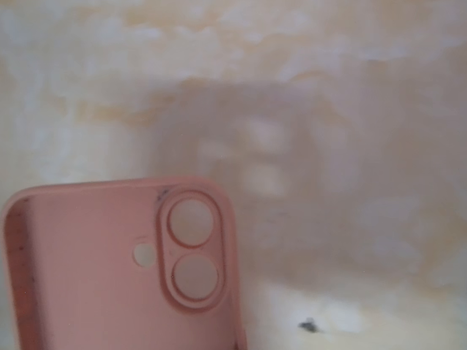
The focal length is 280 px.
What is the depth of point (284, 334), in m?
0.14
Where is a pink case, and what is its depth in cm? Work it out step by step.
Location: (125, 348)
Endpoints: (18, 338), (239, 316)
Size in pixels = sqrt((239 - 18)**2 + (338 - 316)**2) = 222 px
Actual size ~ 7.4 cm
Distance = focal length * actual size / size in pixels = 280 * 7.4 / 222 = 9.3 cm
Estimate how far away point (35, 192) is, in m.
0.09
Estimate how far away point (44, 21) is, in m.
0.16
